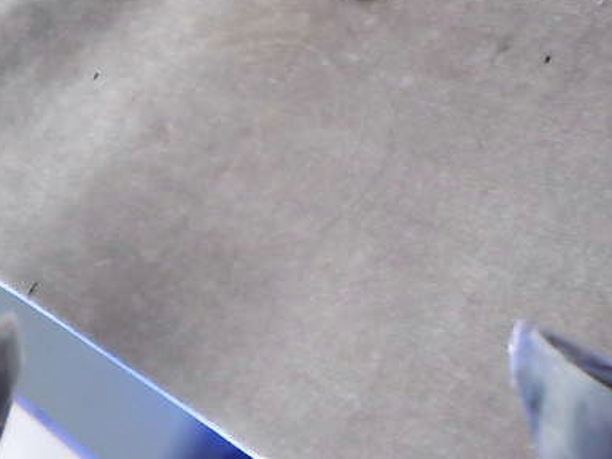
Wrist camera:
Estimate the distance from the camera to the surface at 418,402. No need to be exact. 34 centimeters
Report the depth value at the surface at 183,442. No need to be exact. 120 centimeters
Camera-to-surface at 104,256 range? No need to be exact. 43 centimeters
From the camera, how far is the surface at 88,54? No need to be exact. 51 centimeters
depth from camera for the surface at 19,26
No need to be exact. 55 centimeters
